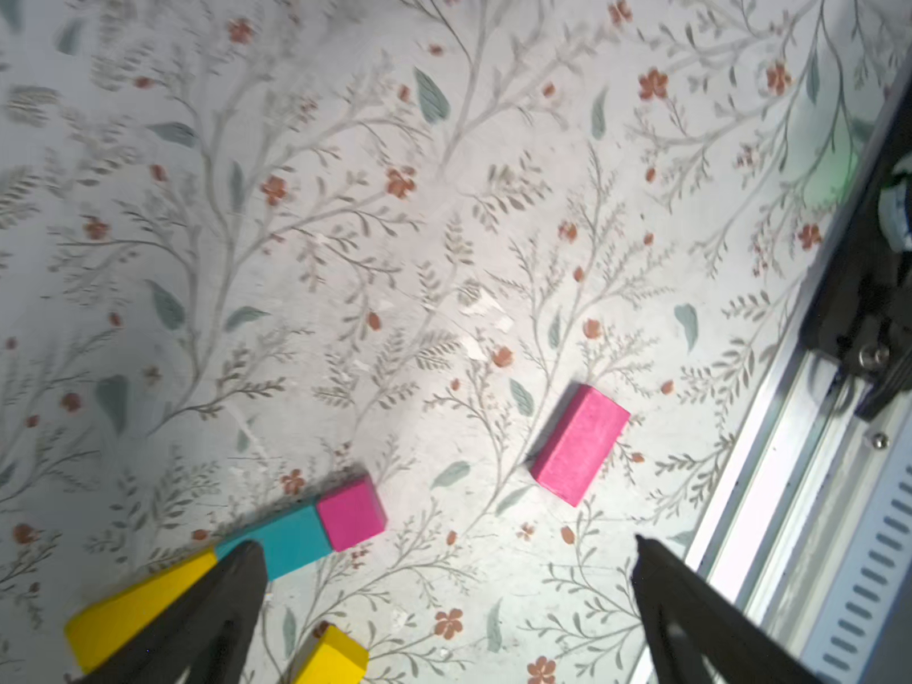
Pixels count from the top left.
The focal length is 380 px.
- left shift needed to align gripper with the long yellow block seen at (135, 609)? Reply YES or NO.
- YES
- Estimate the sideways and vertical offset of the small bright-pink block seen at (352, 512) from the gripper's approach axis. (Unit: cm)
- The gripper should go 5.3 centimeters left and 9.0 centimeters down.
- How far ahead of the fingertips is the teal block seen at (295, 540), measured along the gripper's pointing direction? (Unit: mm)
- Around 84 millimeters forward.
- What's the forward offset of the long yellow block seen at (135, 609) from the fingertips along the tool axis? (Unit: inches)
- Roughly 2.7 inches ahead of the tips.
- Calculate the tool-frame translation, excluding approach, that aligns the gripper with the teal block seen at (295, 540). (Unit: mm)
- Aligning the claw with the teal block seen at (295, 540) in gripper coordinates takes 85 millimeters left and 104 millimeters down.
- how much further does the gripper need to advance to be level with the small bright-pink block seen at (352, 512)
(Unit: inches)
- About 3.6 inches, forward only.
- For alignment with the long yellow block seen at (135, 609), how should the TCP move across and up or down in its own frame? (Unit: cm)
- To center the long yellow block seen at (135, 609) on the tool axis, the gripper moves 17.7 centimeters left and 13.8 centimeters down.
